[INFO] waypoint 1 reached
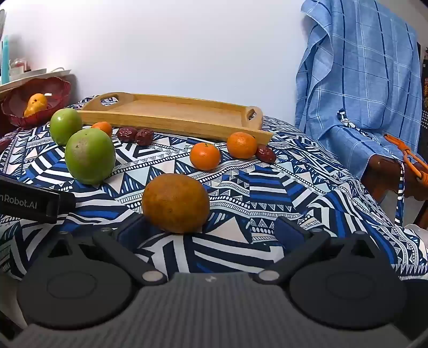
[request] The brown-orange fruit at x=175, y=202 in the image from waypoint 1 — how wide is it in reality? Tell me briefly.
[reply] Around 48 millimeters across.
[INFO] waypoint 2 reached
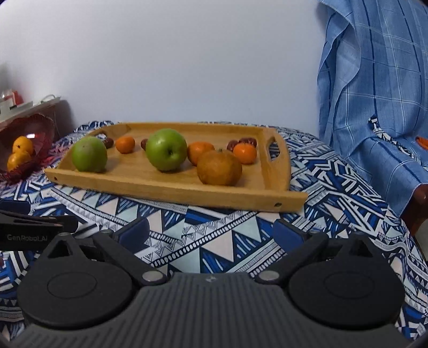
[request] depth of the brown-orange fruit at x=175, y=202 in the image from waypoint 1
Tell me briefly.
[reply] The depth is 127 millimeters.
